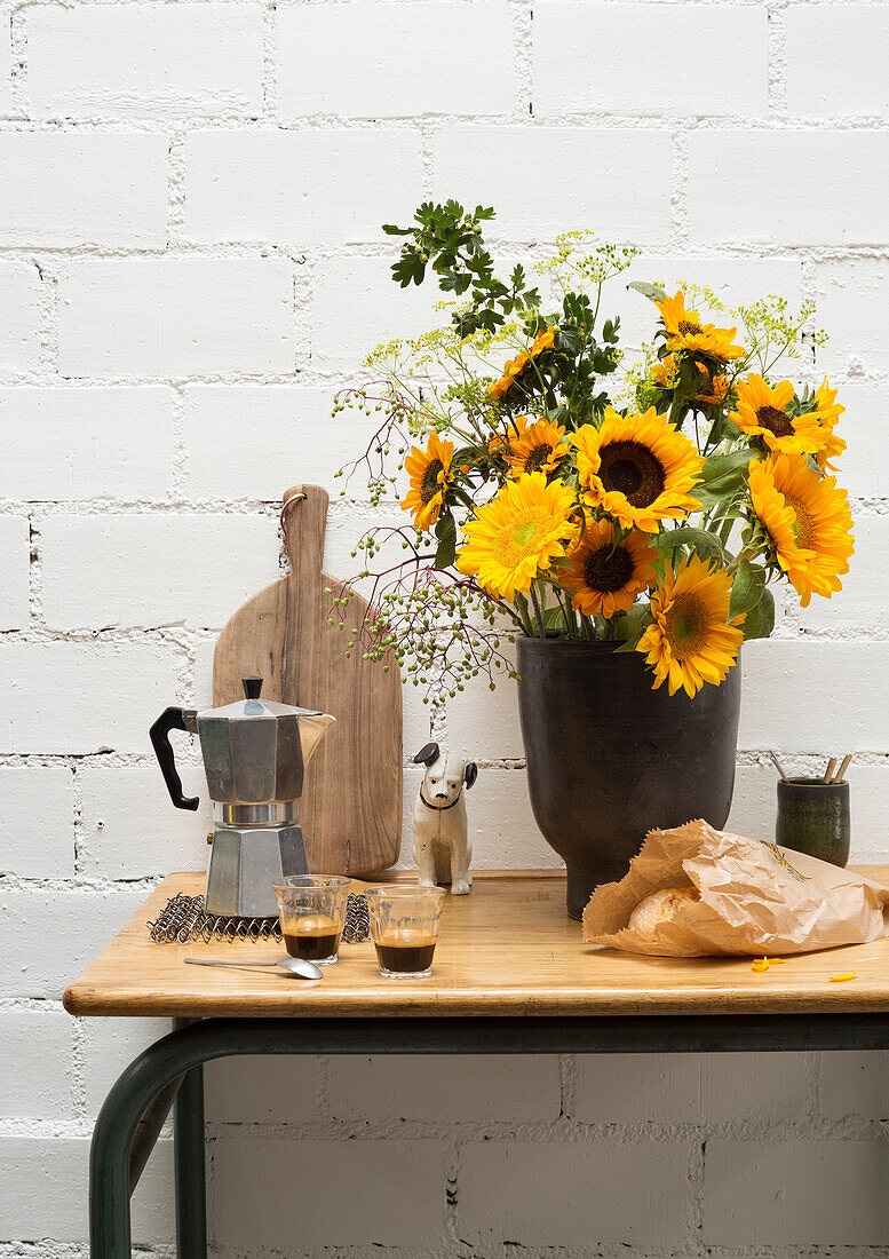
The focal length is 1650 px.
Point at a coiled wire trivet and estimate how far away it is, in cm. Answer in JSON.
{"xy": [233, 931], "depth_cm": 148.6}
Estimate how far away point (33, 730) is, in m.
1.75
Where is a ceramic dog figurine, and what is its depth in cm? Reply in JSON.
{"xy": [442, 820], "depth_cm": 158.1}
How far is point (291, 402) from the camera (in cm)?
174.9
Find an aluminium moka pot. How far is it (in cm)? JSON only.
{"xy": [247, 793], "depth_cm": 151.7}
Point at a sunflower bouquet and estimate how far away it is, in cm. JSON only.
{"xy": [588, 469], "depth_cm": 132.2}
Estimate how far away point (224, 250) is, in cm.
175.1
